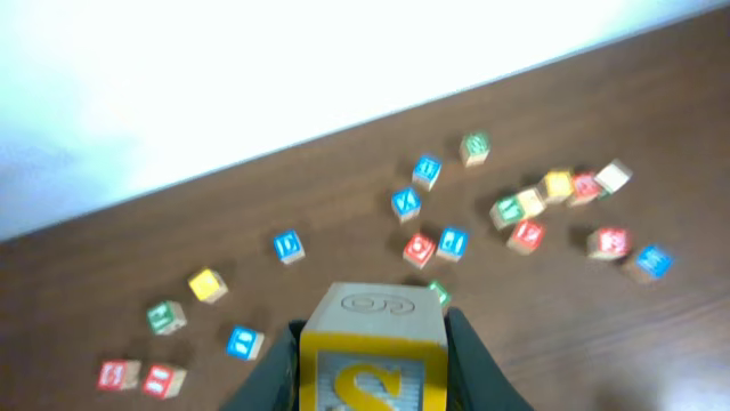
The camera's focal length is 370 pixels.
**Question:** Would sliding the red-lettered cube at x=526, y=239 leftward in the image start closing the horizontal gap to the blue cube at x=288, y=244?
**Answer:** yes

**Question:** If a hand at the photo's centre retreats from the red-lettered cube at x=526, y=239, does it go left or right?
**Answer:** left

